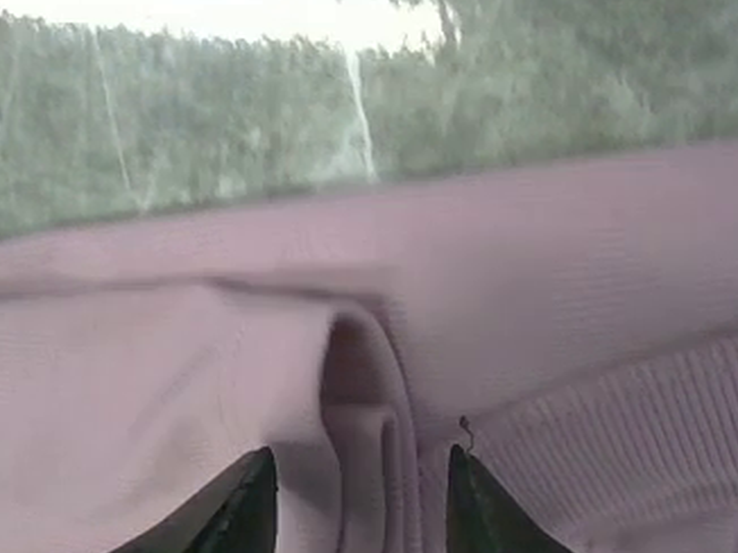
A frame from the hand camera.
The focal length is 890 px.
Depth check: is the spot at (234,44) in front of the spot at (236,488) from the camera's point of view? (Y/N)
N

How far is the spot at (340,259) from where the picture was taken? Spell it out.
One hundred fifty-five millimetres

Looking at this photo, is the spot at (700,89) or the spot at (186,209) farther from where the picture was taken?
The spot at (186,209)

